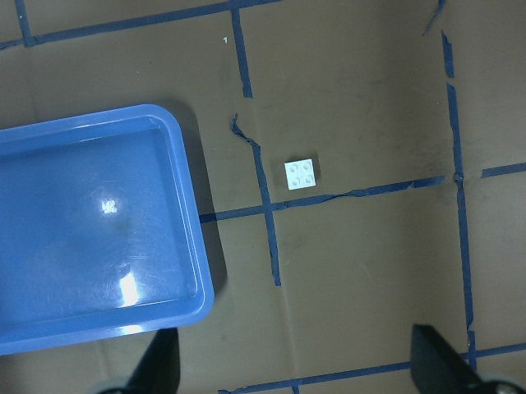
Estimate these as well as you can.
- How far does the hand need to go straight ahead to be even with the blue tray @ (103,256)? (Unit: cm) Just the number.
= 31.7
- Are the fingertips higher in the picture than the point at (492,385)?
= yes
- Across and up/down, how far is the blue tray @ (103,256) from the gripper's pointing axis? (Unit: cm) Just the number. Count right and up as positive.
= [-21.7, -4.7]
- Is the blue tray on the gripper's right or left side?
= left
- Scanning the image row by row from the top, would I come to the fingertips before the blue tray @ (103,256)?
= no
